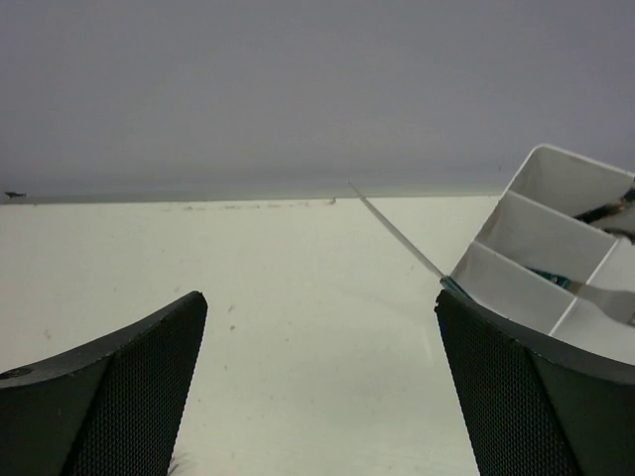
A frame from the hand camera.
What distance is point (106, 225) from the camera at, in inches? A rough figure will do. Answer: Looks like 25 in.
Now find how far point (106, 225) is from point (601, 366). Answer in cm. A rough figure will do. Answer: Around 69 cm, point to point.
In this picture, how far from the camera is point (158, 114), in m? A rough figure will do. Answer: Its depth is about 0.54 m.
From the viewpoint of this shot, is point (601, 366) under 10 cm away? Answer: yes
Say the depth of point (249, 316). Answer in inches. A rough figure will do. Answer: The depth is 18 in.
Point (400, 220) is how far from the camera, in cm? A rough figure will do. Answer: Around 50 cm.
